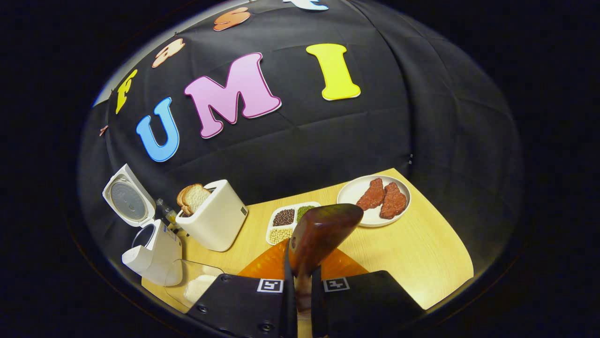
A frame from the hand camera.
How far is the spot at (x=315, y=109) from me, looking through this camera?
Answer:
51.3 cm.
What's the distance to the spoon @ (x=324, y=230) from the camera position?
Answer:
6.1 cm.
i need the depth for the spot at (x=344, y=153)
Answer:
60.2 cm.
Which is more close to camera, the spot at (x=276, y=213) or the spot at (x=176, y=181)?
Answer:
The spot at (x=276, y=213).
I want to know how far the spot at (x=232, y=168) is from the camera.
Answer:
58.6 cm.
the spot at (x=234, y=83) vs the spot at (x=324, y=246), which is further away
Answer:
The spot at (x=234, y=83).
